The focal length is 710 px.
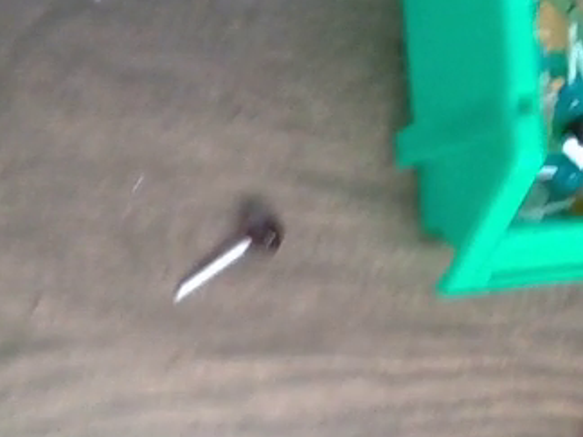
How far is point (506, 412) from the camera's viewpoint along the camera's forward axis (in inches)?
11.38

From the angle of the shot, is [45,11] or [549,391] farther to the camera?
[549,391]

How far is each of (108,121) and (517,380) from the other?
0.634 ft

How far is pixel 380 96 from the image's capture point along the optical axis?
11.16 inches

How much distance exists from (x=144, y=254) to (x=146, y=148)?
3.7cm

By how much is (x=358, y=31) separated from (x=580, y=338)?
0.163 m

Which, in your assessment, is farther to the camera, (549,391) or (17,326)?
(549,391)

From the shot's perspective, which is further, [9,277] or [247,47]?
[247,47]

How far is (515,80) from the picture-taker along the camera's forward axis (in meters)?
0.210

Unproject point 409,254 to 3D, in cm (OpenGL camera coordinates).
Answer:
(4.7, -1.4, -28.1)

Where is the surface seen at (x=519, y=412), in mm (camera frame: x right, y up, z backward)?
(95, -81, -291)

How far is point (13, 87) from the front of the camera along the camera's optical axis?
23.5cm

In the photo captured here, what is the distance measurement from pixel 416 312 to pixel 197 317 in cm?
8.8

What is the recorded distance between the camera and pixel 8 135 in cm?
23.3

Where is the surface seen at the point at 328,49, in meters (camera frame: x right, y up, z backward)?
(0.014, 0.066, -0.277)

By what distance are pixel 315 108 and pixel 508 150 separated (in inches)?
3.35

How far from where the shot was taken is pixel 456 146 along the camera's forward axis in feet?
0.800

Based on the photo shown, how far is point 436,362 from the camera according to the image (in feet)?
0.918

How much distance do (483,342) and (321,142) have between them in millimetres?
106

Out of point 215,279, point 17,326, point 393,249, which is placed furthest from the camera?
point 393,249

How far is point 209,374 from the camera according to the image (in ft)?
0.813

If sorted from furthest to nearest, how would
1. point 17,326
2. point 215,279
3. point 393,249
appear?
point 393,249 > point 215,279 > point 17,326

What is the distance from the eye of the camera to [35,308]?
23.0 cm
